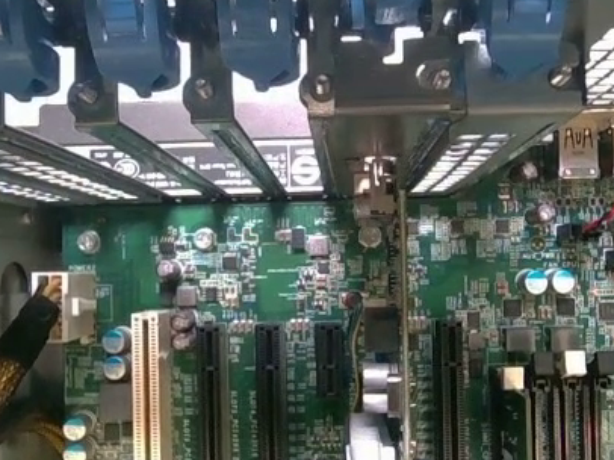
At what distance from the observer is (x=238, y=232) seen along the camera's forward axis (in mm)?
214

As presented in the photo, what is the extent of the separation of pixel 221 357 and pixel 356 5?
14.2cm

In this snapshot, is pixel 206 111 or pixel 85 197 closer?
pixel 206 111

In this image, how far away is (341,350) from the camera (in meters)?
0.205

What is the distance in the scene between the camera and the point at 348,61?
102 mm

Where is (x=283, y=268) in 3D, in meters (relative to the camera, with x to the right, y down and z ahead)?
(-0.008, 0.014, 0.212)

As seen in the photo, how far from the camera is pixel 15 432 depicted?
187 mm

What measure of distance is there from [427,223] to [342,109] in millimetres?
115

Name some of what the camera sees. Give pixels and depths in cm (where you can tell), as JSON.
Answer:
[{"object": "gpu", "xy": [377, 401]}, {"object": "green motherboard", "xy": [253, 265], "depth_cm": 21.3}]

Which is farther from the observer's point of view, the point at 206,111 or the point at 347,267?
the point at 347,267

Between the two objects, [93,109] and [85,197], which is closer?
[93,109]

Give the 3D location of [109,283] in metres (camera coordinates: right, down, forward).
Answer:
(-0.071, 0.019, 0.215)

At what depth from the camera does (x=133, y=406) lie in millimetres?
199

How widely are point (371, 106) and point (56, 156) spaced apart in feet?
0.250

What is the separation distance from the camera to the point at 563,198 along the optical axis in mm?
207

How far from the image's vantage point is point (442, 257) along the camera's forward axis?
8.24 inches

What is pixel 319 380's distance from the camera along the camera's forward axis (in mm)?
205

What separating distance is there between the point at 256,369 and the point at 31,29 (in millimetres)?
141
